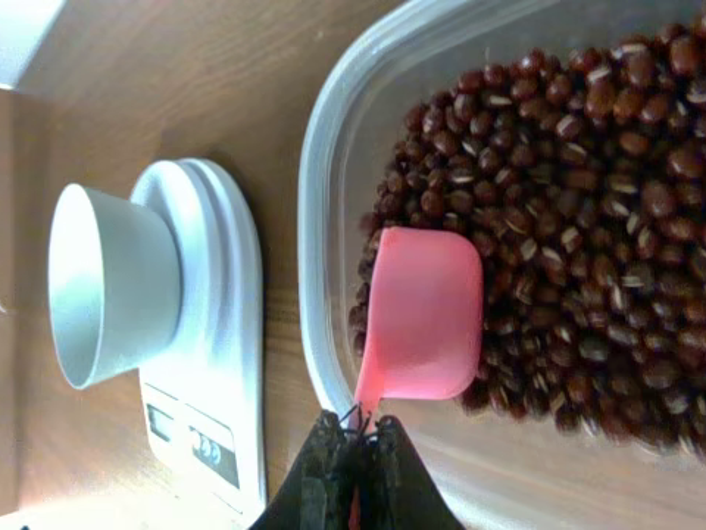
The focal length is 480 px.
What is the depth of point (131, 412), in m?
0.46
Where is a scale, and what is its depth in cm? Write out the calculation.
Position in the image: (200, 380)
Endpoints: (192, 159), (209, 490)
Span in the image = sqrt((209 - 192)^2 + (490 - 159)^2) = 331 px
Real span: about 21.3 cm
Depth = focal length * real span / span in the image = 480 * 21.3 / 331 = 30.9 cm
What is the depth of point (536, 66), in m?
0.11
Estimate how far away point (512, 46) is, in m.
0.11
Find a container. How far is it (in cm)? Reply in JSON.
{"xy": [586, 479], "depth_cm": 12.6}
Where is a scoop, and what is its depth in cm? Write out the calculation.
Position in the image: (425, 293)
Endpoints: (414, 397), (437, 231)
Span in the image = sqrt((437 - 414)^2 + (397 - 231)^2) = 168 px
Real span: about 4.3 cm
Depth = focal length * real span / span in the image = 480 * 4.3 / 168 = 12.3 cm
